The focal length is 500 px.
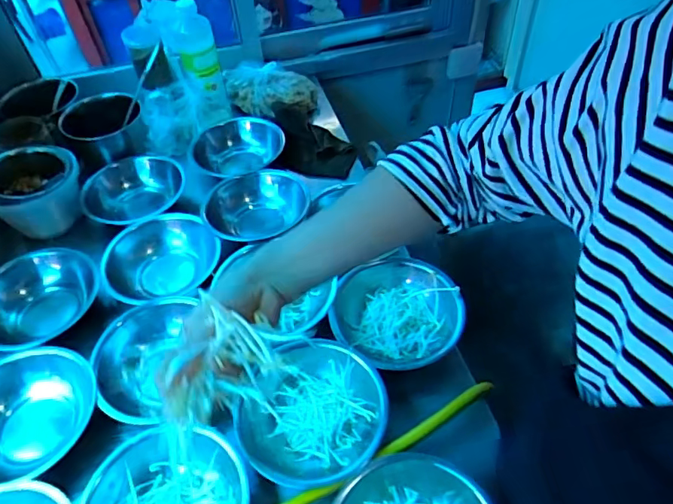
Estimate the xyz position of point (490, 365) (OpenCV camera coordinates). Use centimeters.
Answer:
(47.0, 34.8, 152.2)

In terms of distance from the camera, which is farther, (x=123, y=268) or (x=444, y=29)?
(x=444, y=29)

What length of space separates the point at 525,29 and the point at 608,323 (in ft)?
7.375

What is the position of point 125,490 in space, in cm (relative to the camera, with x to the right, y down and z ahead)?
(-25.1, 28.4, 59.2)

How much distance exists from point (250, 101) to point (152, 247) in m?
0.465

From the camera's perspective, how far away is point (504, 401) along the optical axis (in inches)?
58.61

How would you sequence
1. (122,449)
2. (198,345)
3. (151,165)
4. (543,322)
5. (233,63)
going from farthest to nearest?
(543,322) → (233,63) → (151,165) → (122,449) → (198,345)

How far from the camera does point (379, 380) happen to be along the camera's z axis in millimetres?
647

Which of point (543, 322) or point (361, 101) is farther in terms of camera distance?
point (543, 322)

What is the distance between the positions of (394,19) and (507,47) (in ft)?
4.164

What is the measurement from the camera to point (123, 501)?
58.4 centimetres

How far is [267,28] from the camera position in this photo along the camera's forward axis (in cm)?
199.8

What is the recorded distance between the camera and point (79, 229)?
0.910 meters

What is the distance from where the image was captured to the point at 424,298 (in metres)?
0.736

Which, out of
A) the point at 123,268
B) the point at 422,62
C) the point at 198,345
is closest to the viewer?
the point at 198,345

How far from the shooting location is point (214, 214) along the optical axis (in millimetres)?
889

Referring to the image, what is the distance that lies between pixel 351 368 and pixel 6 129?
30.82 inches

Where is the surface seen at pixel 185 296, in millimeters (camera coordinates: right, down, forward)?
(-228, 68, 752)

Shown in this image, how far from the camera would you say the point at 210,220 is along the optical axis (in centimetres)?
88.3

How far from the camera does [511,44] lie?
2240 mm

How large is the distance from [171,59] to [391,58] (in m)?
0.544

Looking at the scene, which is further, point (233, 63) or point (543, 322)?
point (543, 322)

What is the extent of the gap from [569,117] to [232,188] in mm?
701
